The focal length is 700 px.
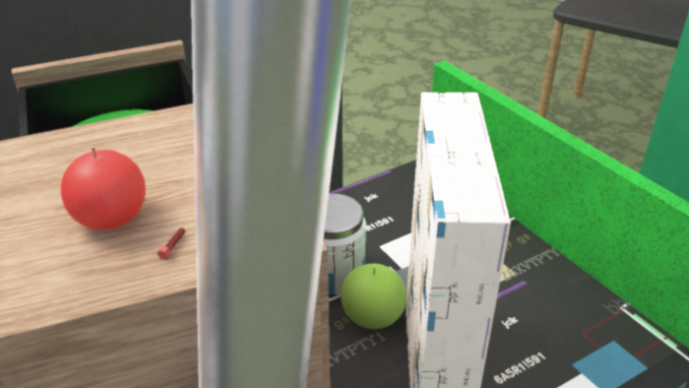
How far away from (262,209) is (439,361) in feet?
1.081

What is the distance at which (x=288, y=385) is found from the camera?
0.440 m

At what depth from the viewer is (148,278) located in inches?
20.14

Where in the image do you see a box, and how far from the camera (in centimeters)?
(452, 267), 55.2 centimeters

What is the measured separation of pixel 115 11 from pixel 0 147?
423 millimetres

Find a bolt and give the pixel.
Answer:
[171, 243]

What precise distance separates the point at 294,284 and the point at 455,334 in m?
0.251

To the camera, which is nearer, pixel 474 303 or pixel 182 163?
pixel 474 303

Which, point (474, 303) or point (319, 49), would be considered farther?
point (474, 303)

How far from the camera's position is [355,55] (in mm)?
2917

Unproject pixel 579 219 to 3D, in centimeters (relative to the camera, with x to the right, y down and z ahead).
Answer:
(29.5, 3.2, 89.9)

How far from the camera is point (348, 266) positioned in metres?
0.848

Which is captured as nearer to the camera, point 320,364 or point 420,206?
point 320,364

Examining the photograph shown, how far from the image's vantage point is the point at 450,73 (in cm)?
102.6

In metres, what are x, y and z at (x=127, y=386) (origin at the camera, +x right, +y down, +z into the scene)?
(-0.168, 0.149, 0.535)

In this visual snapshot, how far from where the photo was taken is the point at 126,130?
67.9cm

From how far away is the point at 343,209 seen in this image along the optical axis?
2.773 feet

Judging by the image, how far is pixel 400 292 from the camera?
80.3 cm

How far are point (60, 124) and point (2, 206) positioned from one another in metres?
0.315
